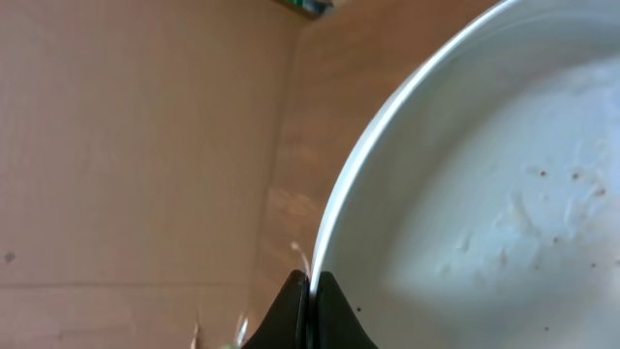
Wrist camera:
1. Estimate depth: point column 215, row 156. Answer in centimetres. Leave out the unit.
66.8
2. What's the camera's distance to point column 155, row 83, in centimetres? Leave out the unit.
59.8
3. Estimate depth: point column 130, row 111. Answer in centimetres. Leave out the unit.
58.1
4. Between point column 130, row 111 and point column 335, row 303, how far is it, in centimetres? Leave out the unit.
63.1
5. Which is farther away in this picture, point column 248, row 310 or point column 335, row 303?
point column 248, row 310
